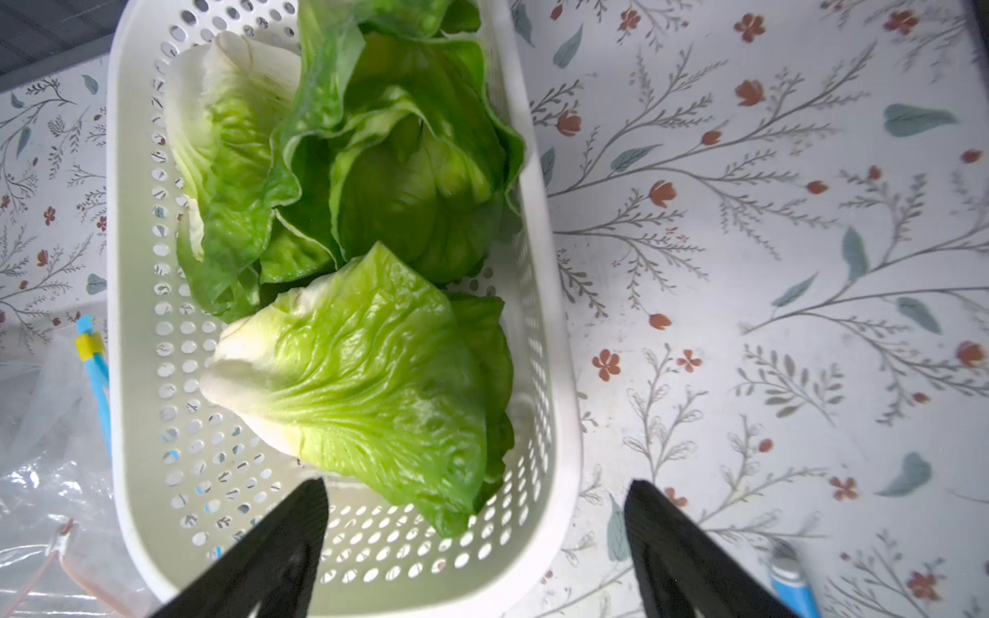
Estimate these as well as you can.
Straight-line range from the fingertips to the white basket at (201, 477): 8.2 inches.
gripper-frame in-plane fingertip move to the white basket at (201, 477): Left: 6.7 inches, down: 3.7 inches.
